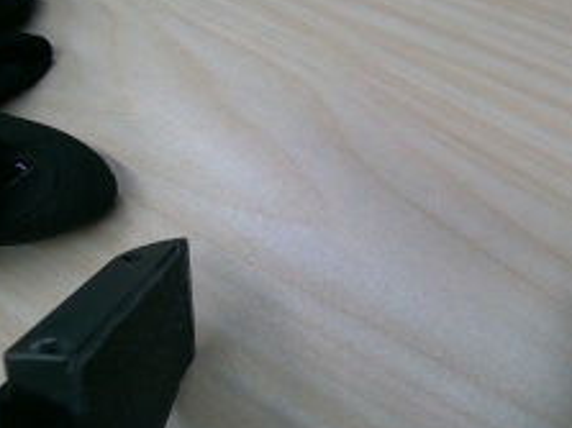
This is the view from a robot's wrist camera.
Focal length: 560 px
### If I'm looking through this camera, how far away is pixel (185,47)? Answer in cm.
around 14.6 cm

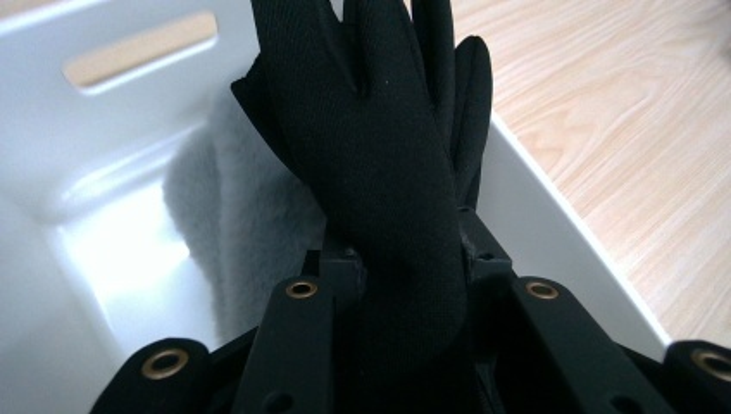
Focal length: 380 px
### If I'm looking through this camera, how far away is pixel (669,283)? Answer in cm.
around 26.6 cm

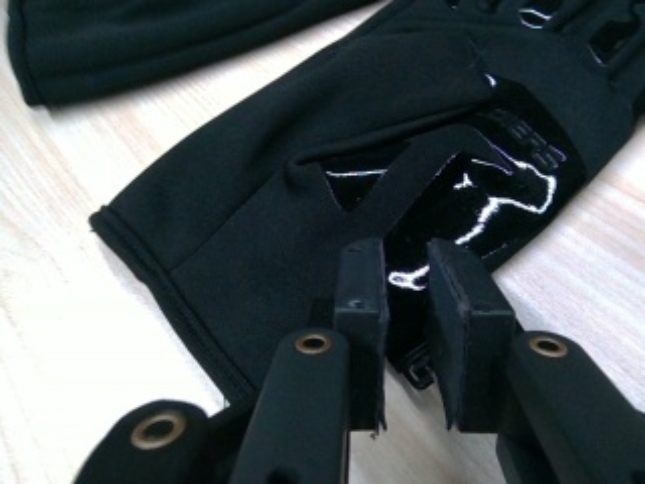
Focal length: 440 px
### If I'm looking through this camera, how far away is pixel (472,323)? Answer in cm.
around 6.6 cm

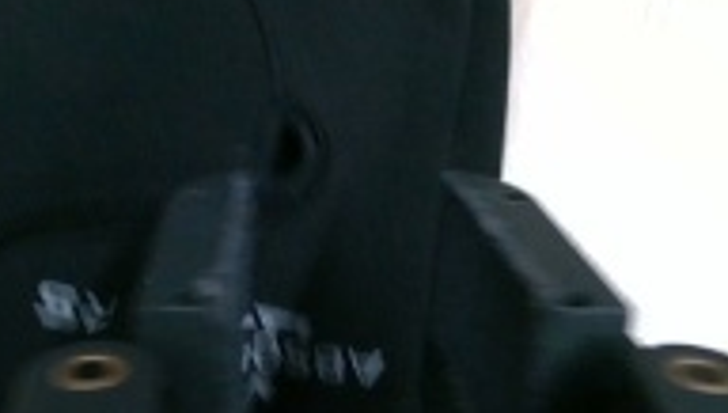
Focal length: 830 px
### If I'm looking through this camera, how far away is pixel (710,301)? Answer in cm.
around 15.7 cm

